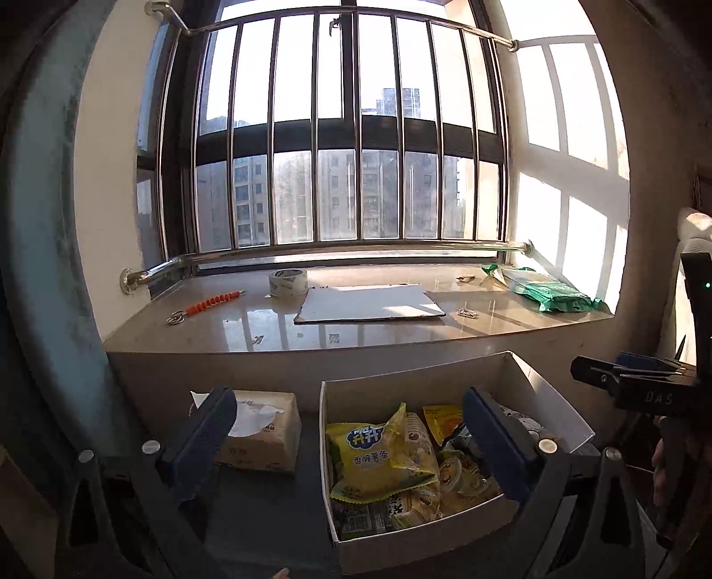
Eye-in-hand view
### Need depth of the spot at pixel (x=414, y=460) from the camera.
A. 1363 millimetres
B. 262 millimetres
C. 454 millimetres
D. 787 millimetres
B

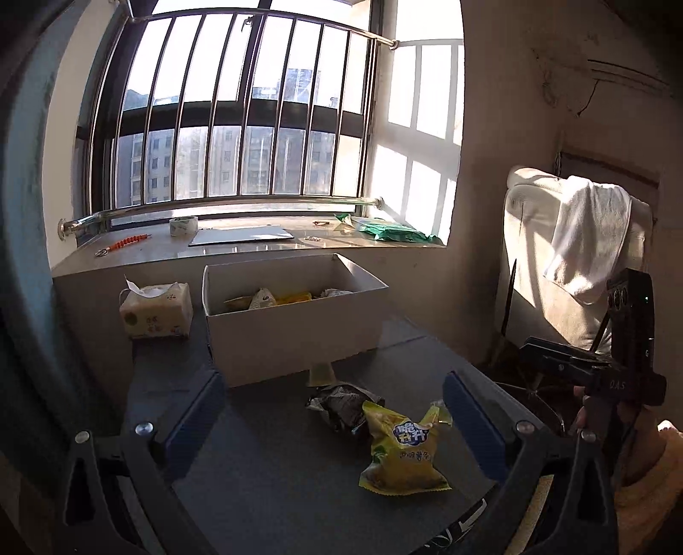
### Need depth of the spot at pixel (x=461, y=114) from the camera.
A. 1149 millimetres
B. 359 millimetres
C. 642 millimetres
C

